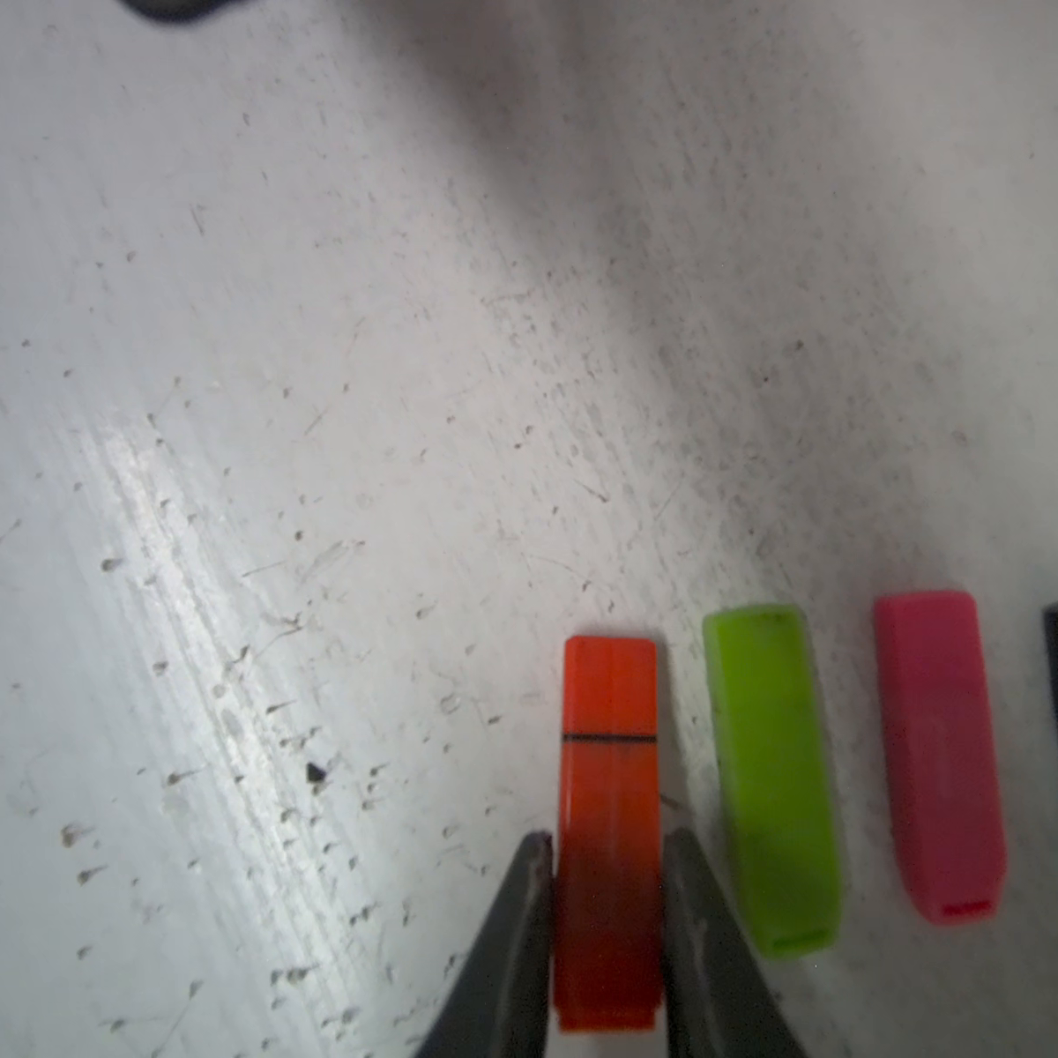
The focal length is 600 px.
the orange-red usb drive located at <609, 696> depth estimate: 10cm
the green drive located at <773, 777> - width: 2cm
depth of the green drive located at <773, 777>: 11cm
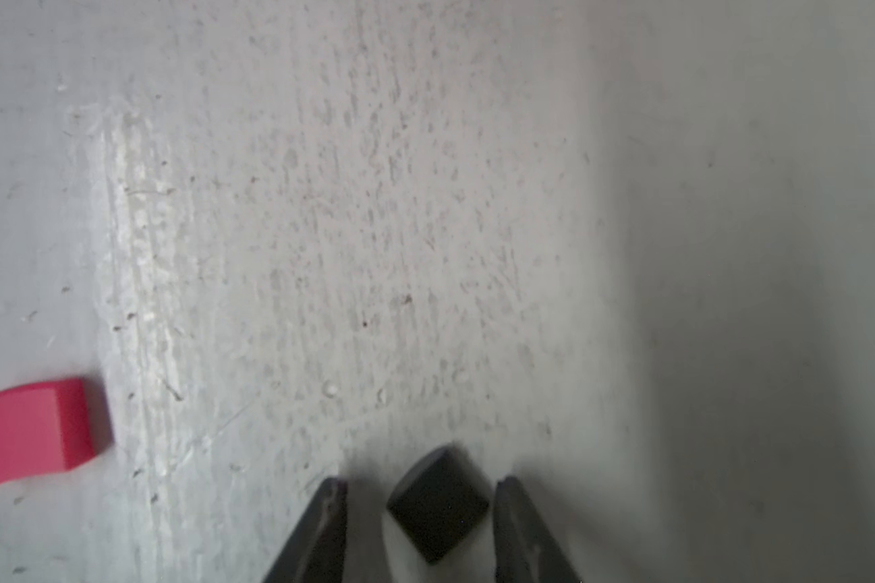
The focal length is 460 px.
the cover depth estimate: 10cm
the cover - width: 2cm
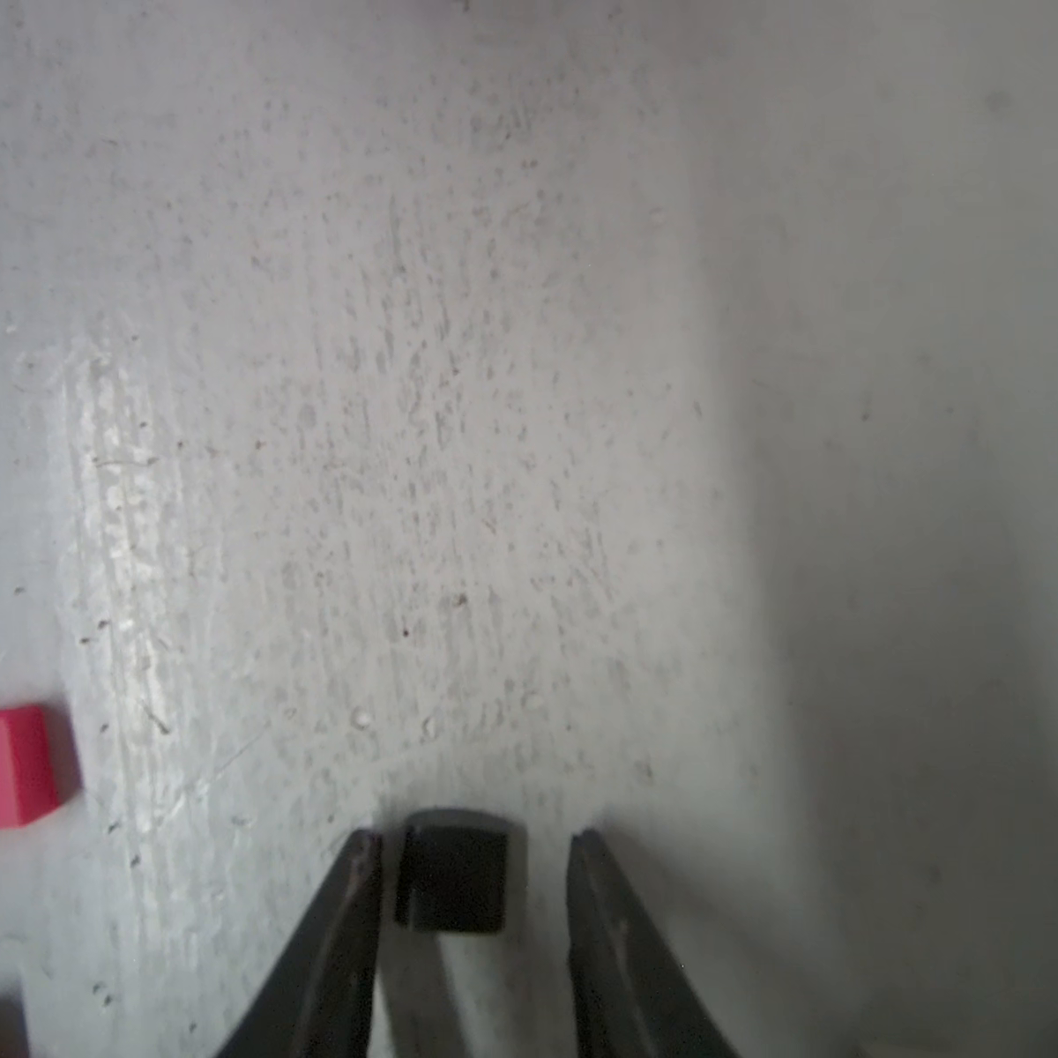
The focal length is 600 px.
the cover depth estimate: 9cm
